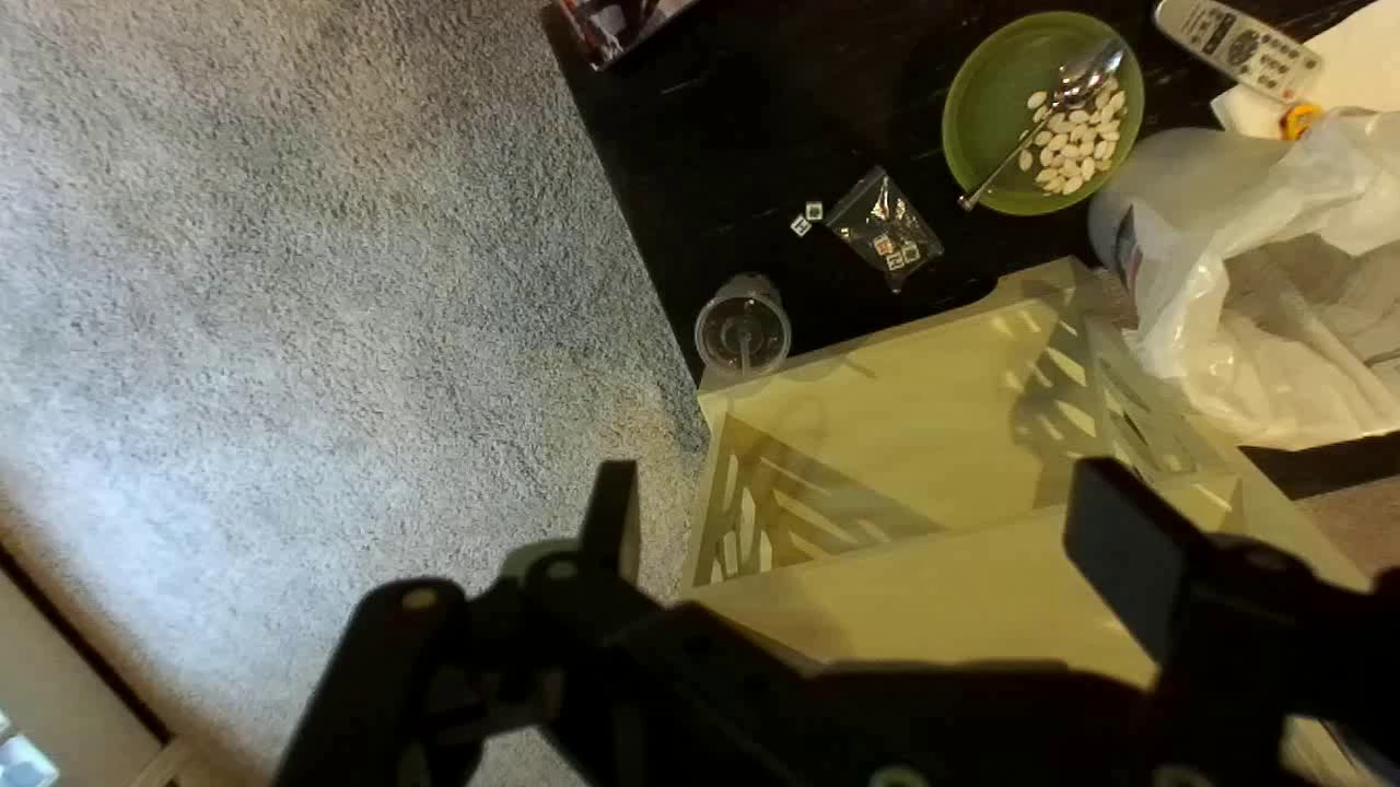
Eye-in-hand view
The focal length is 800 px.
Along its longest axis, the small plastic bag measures 4.5 inches.
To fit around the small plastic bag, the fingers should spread 2.8 inches.
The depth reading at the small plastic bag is 33.6 inches.
